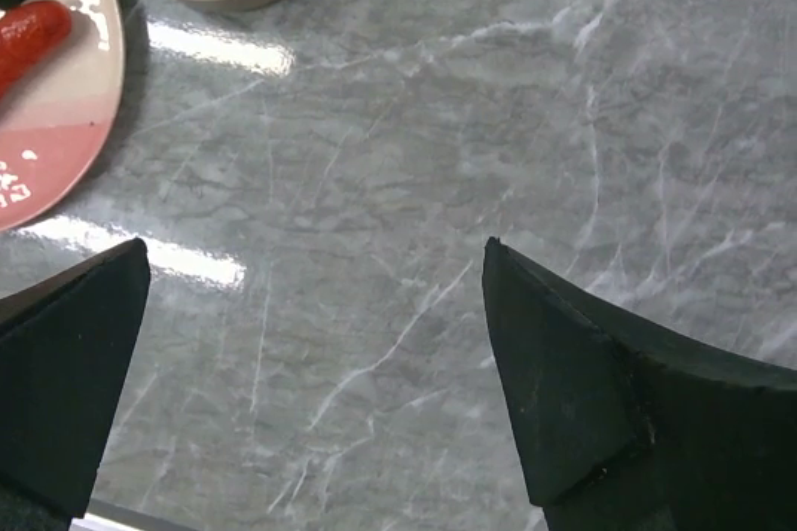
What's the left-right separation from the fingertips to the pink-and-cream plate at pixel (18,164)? left by 17.6 cm
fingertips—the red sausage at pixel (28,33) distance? ~23.9 cm
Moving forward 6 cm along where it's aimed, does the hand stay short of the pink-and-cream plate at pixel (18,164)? yes
